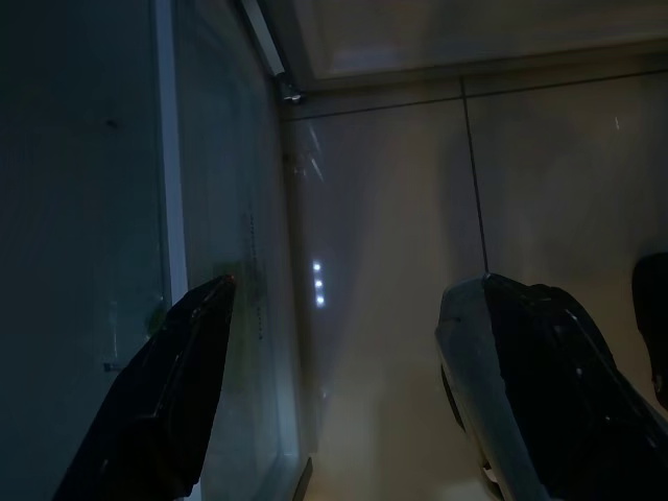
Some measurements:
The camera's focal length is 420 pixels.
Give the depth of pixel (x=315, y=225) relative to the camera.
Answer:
55.3 cm
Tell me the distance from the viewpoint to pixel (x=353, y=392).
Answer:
52.7 cm
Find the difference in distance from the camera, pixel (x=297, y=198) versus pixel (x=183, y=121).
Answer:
29.0 cm
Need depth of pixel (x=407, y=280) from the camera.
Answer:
54.3 cm
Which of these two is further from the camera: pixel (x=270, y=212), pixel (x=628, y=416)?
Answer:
pixel (x=270, y=212)
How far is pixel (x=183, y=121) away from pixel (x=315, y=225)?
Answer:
30.1 cm
